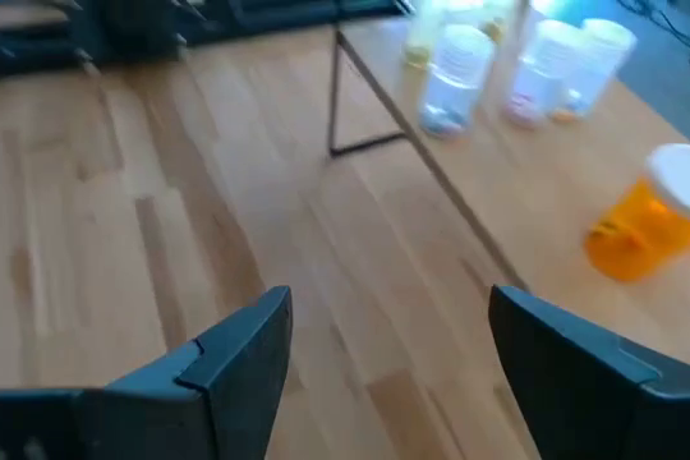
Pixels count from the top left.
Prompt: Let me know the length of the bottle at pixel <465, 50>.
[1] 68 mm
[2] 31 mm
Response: 1

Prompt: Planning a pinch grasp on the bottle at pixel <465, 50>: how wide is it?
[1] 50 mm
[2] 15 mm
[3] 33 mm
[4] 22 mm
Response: 3

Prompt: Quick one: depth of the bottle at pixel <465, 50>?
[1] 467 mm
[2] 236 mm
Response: 2

